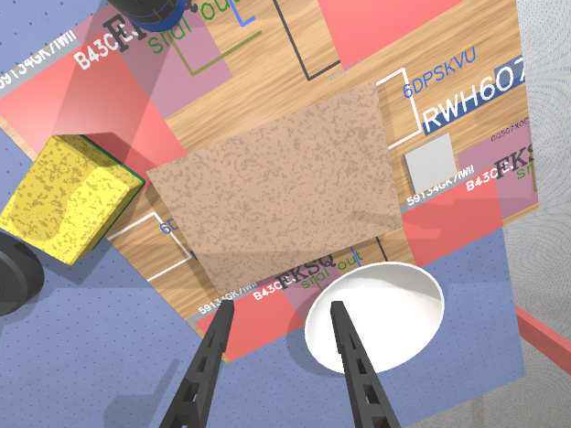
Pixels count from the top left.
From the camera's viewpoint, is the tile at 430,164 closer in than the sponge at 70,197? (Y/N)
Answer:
N
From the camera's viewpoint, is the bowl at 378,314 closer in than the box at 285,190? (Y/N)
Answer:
N
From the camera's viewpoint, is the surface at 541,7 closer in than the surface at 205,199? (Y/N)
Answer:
N
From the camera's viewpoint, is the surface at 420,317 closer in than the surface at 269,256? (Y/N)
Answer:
N
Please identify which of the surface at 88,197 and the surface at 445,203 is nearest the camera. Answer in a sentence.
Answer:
Comparing the surface at 88,197 with the surface at 445,203, the nearer to the camera is the surface at 88,197.
